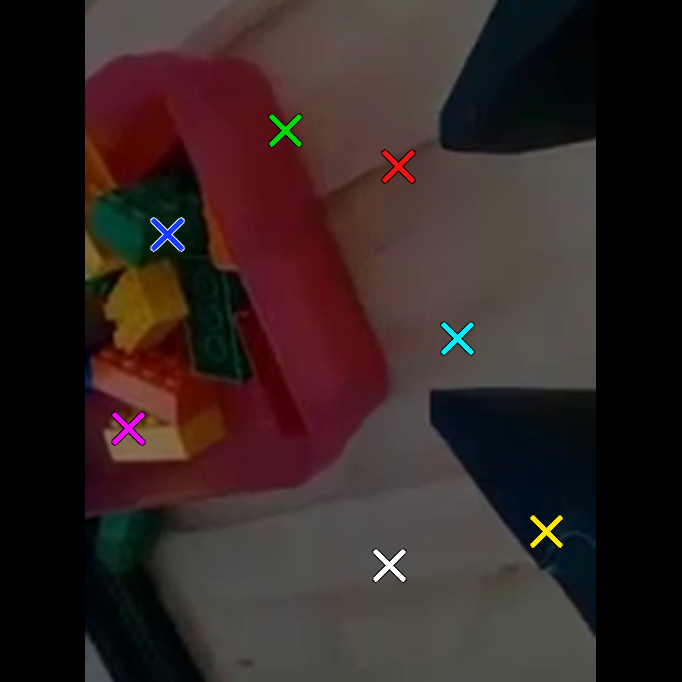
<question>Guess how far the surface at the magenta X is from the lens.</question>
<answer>~48.5 centimeters.</answer>
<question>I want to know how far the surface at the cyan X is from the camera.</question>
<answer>~38.5 centimeters.</answer>
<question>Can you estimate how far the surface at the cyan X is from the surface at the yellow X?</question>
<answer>~31.2 centimeters.</answer>
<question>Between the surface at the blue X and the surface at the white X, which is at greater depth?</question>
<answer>The surface at the white X.</answer>
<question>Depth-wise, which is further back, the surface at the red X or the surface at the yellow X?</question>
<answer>The surface at the red X.</answer>
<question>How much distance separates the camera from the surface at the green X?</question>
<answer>~39.5 centimeters.</answer>
